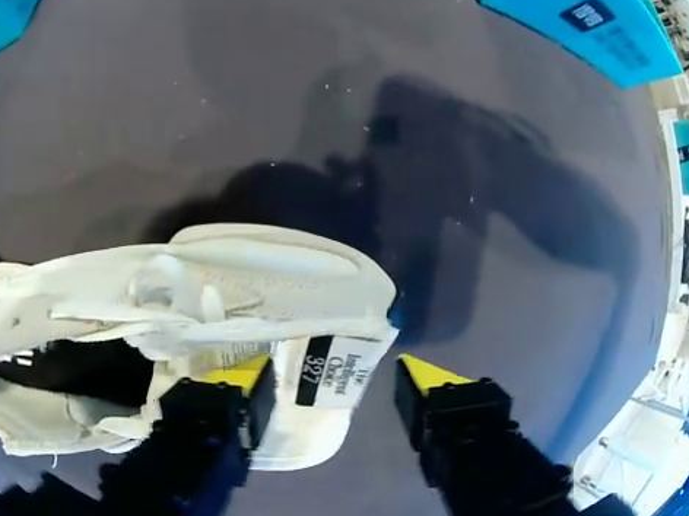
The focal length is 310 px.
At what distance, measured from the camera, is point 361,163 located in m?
0.18

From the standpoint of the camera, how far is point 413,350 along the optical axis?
7.91 inches

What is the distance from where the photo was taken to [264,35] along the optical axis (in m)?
0.15

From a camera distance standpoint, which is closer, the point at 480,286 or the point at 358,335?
the point at 358,335

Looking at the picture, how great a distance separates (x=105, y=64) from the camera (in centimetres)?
12.2

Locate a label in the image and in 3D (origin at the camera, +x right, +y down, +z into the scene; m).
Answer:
(345, 372), at (0.000, 0.048, 0.122)

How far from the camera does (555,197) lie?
233 mm

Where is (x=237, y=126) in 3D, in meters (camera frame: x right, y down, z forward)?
(-0.060, -0.074, 0.154)

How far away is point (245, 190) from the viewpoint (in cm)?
16.0

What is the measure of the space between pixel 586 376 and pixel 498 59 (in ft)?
1.29

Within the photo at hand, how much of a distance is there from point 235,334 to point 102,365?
0.404 ft

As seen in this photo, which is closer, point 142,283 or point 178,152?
point 142,283

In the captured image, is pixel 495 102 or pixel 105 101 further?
pixel 495 102

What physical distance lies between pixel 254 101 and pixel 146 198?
0.274 feet

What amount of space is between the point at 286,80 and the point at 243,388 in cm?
16.3

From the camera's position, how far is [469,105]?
19.6cm

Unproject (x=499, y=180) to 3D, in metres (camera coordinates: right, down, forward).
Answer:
(0.120, -0.059, 0.210)

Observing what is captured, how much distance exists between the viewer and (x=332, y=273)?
12.3 centimetres
